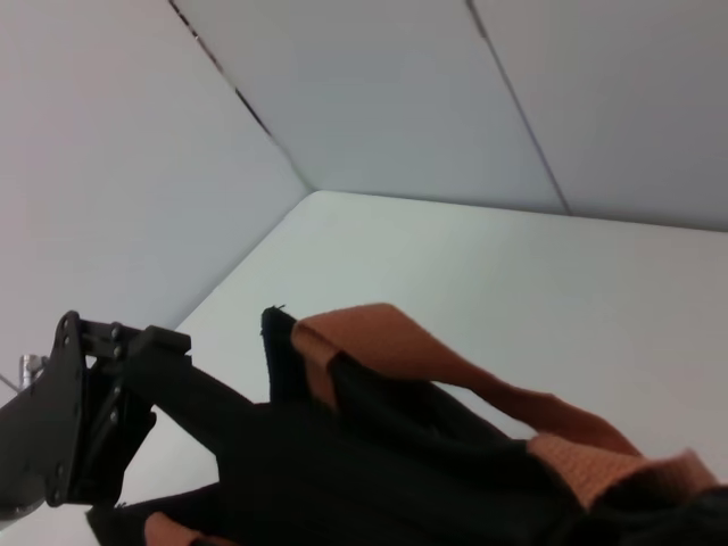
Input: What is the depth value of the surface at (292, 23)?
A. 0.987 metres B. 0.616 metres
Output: B
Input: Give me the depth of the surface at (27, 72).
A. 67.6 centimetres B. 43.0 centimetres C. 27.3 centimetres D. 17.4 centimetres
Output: A
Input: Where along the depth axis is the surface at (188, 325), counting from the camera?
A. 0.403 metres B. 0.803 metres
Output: B
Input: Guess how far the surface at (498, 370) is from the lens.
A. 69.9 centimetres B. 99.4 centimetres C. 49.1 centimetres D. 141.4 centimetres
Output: C
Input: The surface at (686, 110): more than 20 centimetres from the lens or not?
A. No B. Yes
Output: B
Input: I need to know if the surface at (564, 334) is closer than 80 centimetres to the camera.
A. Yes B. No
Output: A
